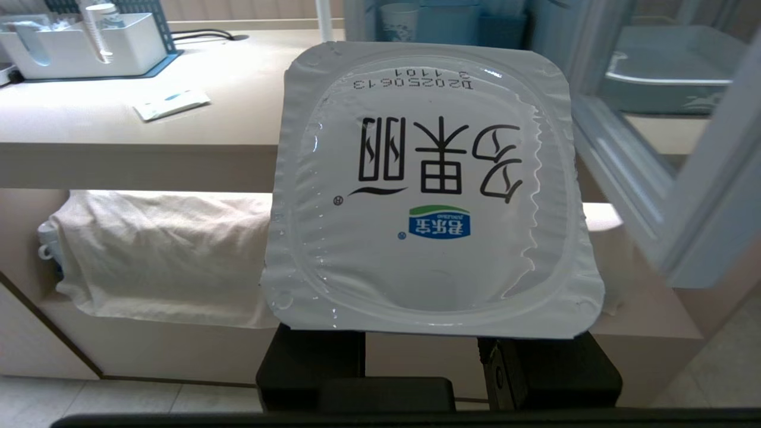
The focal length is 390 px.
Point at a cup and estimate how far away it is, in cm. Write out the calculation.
Pixel: (405, 31)
Opposite edges: (381, 22), (417, 22)
Size in the image = 417 − 381 = 36 px
True size ≈ 6.4 cm
Depth = focal length × true size / size in the image = 390 × 6.4 / 36 = 69.3 cm
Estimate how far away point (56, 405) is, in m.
1.206
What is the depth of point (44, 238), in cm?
97.4
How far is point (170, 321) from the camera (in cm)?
98.3
